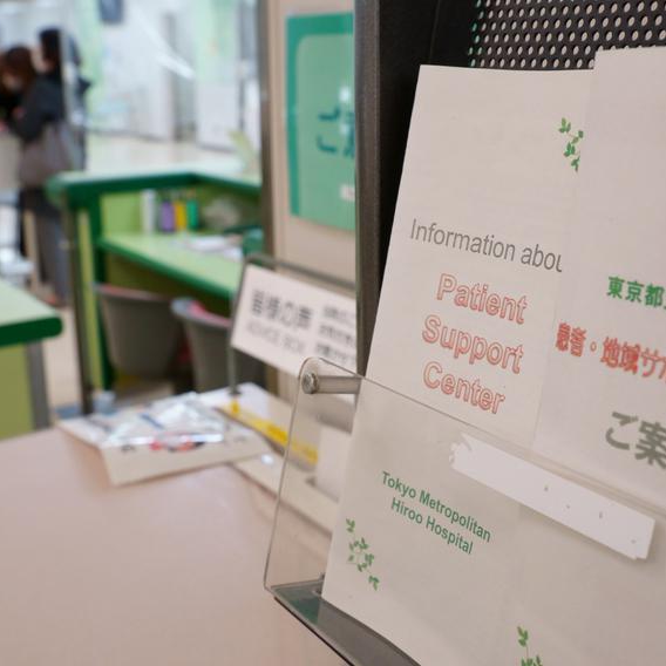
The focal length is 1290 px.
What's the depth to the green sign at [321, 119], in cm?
300.5
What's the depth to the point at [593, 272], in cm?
225.6
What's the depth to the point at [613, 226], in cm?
224.5
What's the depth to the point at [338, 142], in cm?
297.7
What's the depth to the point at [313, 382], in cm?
244.3
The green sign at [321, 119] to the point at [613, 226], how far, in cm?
97.5
